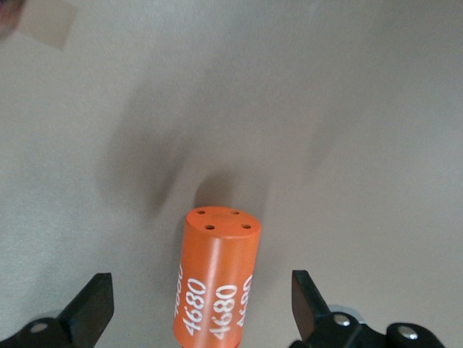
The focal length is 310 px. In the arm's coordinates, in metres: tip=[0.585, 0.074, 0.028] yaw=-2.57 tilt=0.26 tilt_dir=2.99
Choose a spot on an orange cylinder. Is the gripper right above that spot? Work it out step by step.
Orange cylinder: pixel (216, 279)
Spot straight below the gripper: (203, 277)
Error right in the image ≈ 0.007 m
Error up in the image ≈ -0.001 m
Image right, in the arm's axes = (cos(yaw), sin(yaw)) = (cos(-2.57), sin(-2.57)) = (-0.841, -0.541)
Image up, in the arm's axes = (-sin(yaw), cos(yaw)) = (0.541, -0.841)
Move = error right · image right + error up · image up = 0.007 · (-0.841, -0.541) + (-0.001) · (0.541, -0.841) = (-0.006, -0.003) m
New position = tip + move = (0.585, 0.074) + (-0.006, -0.003) = (0.579, 0.071) m
Distance to move = √((-0.006)² + (-0.003)²) = 0.007 m
Lined up (within 0.02 m)? 0.007 < 0.02, so yes
